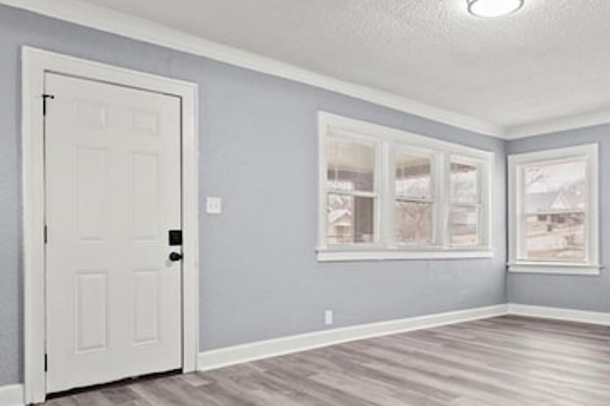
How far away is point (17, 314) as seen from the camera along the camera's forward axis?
291cm

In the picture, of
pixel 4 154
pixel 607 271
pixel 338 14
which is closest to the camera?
pixel 4 154

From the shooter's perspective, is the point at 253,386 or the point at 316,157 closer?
the point at 253,386

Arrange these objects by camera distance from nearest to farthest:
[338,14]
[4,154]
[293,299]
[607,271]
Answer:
[4,154] → [338,14] → [293,299] → [607,271]

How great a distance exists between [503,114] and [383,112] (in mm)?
1823

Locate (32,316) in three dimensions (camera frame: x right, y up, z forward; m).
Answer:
(-1.68, -0.70, 2.94)

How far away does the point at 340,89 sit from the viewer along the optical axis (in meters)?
4.98

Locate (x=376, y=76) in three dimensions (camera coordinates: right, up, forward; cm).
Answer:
(68, 120, 485)

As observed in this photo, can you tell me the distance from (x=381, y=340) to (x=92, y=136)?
3.23m

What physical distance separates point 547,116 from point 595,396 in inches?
164

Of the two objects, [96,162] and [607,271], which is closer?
[96,162]

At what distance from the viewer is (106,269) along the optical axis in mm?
3303

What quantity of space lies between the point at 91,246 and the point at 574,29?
3790 mm

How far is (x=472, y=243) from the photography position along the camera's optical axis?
653 cm

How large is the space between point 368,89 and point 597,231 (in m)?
3.38

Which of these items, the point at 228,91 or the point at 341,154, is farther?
the point at 341,154

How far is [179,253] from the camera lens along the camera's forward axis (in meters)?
3.65

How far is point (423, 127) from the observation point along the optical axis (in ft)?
19.3

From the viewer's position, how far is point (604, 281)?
5.97 meters

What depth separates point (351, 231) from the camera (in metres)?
5.07

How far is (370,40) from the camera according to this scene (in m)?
4.01

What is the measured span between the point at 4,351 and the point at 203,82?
235 cm

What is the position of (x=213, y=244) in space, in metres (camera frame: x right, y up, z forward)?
(-0.73, -0.34, 3.87)
